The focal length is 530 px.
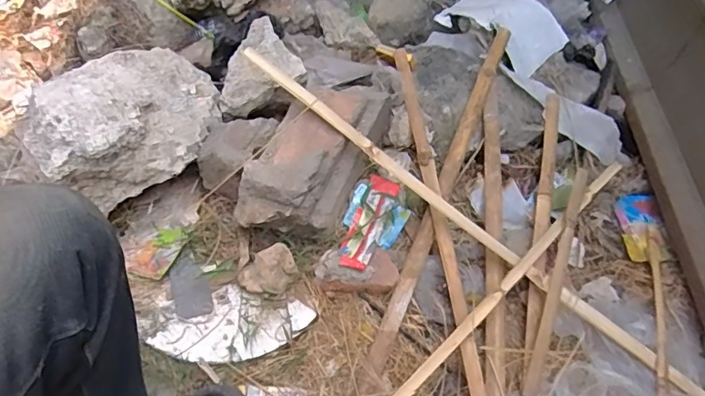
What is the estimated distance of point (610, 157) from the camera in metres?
1.113

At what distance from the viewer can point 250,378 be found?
785mm

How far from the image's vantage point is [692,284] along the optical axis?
3.116 feet

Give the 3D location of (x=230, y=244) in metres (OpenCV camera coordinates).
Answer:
(-0.212, 0.080, 0.893)

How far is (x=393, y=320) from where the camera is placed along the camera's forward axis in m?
0.853

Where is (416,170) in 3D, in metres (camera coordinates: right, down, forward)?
(0.121, -0.052, 1.028)

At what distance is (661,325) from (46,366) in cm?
91.0

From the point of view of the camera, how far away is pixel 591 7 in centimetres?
136.7

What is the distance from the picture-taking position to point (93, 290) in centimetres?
38.8

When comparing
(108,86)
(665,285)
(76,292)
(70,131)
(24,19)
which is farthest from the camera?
(24,19)

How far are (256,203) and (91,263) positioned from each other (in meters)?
0.461

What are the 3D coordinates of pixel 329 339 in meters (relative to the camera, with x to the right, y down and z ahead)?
(-0.038, 0.224, 0.829)

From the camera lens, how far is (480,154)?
1.039 meters

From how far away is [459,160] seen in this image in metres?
0.996

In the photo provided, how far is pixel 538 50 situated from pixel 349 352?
0.831m

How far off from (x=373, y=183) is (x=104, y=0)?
68.0 cm

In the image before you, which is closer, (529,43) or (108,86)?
(108,86)

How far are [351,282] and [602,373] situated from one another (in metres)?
0.400

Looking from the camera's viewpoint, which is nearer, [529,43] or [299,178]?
[299,178]

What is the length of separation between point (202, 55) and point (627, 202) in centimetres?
89.5

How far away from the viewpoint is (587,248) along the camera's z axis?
1012 millimetres

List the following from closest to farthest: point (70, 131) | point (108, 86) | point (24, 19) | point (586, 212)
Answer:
point (70, 131) → point (108, 86) → point (586, 212) → point (24, 19)

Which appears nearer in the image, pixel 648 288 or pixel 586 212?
pixel 648 288
